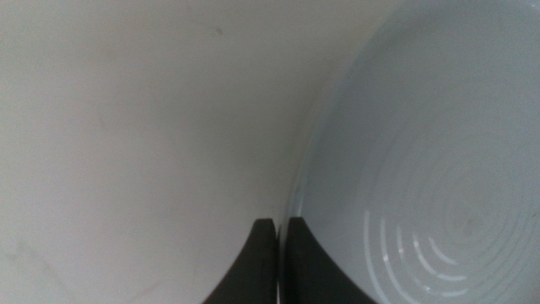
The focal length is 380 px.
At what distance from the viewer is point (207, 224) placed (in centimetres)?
12.6

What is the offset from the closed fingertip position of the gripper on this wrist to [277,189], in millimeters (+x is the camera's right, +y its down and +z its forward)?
(-3, -16, 12)

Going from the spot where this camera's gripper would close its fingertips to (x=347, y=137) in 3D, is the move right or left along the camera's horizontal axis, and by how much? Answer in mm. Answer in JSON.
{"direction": "right", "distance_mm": 19}

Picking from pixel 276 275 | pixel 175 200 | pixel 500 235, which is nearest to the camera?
pixel 276 275

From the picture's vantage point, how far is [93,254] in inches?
4.60

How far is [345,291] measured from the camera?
0.08 meters

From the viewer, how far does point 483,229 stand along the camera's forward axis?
142mm

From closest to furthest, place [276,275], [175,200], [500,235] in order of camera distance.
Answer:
[276,275]
[175,200]
[500,235]

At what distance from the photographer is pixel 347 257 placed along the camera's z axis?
0.419ft

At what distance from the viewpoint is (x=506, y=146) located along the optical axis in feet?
0.45

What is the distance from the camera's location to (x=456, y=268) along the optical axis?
14.2 cm

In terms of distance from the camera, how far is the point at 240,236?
0.13m

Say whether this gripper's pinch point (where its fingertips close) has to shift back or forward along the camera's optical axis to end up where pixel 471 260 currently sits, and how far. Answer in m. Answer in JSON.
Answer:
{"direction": "forward", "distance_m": 0.024}

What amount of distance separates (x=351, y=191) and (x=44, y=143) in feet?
0.31

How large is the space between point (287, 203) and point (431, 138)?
53 mm

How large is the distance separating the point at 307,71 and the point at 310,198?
0.04 m

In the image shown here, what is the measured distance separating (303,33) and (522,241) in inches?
4.58

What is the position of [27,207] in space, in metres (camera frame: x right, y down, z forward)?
(-0.072, 0.015, 0.111)

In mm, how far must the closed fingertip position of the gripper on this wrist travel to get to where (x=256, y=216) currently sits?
16

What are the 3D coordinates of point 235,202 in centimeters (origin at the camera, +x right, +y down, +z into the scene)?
(-1.3, 1.6, 12.9)

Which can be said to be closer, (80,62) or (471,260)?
(80,62)

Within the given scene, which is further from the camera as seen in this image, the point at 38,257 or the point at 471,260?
the point at 471,260

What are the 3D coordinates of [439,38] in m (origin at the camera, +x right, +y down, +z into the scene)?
(0.053, -0.037, 0.123)

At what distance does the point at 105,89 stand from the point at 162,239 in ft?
0.16

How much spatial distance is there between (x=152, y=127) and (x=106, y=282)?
0.163 feet

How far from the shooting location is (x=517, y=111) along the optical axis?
0.448 ft
